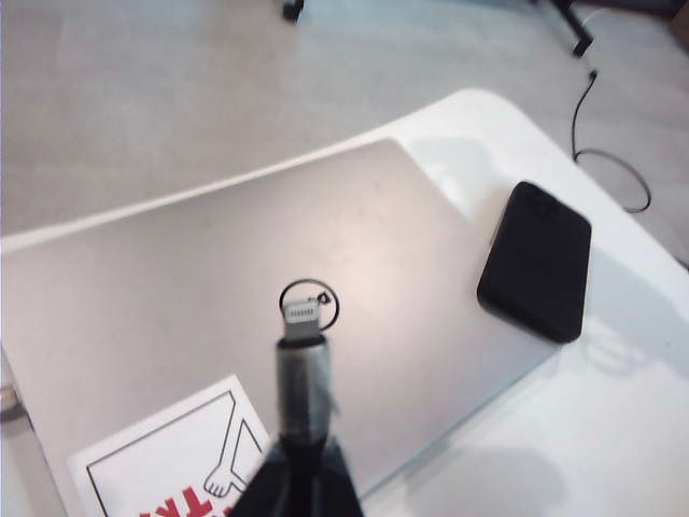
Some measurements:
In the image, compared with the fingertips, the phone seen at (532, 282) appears higher.
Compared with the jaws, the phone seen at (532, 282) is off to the right.
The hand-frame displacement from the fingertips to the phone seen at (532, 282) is 14.3 cm right, 11.7 cm down and 25.6 cm forward.
